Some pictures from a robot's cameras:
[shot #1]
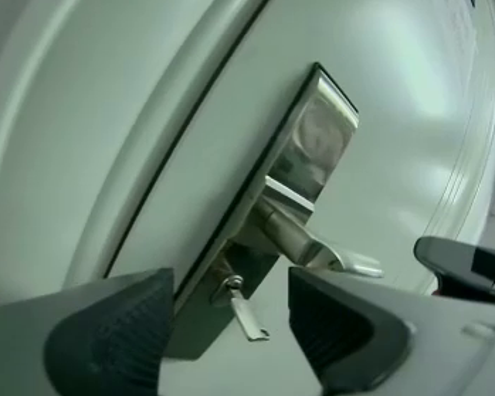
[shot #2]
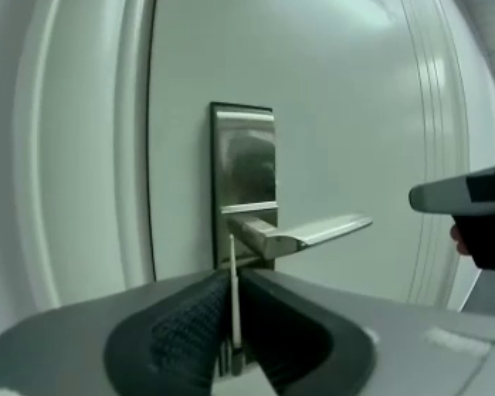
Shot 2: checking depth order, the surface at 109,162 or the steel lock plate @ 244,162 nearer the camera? The surface at 109,162
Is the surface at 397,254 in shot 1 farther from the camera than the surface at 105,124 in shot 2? Yes
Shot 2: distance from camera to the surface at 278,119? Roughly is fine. Roughly 22 cm
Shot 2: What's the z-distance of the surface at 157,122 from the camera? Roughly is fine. Roughly 17 cm
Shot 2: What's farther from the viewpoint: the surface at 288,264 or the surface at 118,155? The surface at 288,264
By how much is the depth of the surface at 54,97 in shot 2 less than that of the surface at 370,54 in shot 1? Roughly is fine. 4 cm
